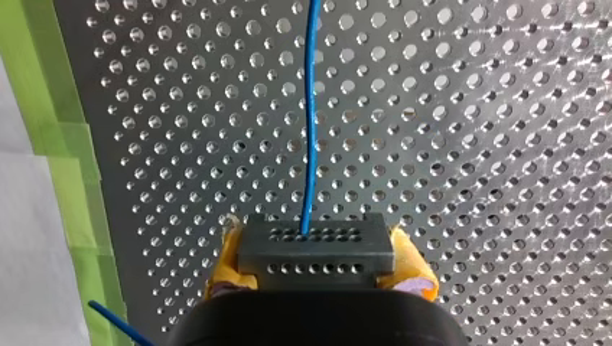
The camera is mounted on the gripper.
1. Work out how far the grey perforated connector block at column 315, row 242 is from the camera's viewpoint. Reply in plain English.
Roughly 118 mm.
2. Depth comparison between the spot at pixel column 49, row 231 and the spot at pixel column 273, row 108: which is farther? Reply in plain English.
The spot at pixel column 49, row 231 is further away.
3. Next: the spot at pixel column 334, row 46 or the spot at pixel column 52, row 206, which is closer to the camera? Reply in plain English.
The spot at pixel column 334, row 46 is nearer the lens.
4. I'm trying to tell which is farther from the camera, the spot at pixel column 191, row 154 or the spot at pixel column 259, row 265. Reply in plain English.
I'd go with the spot at pixel column 191, row 154.
